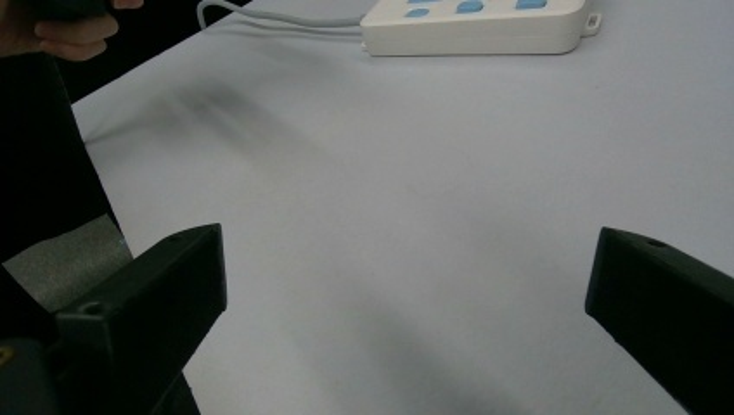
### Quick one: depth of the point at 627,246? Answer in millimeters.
About 72 mm.

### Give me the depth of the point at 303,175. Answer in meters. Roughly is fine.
Looks like 0.25 m.

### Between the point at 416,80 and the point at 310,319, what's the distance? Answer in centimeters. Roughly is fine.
19 cm

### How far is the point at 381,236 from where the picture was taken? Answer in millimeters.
Depth: 198 mm.

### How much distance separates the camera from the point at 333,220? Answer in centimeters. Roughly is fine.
About 22 cm from the camera.

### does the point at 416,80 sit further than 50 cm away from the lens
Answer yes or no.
no

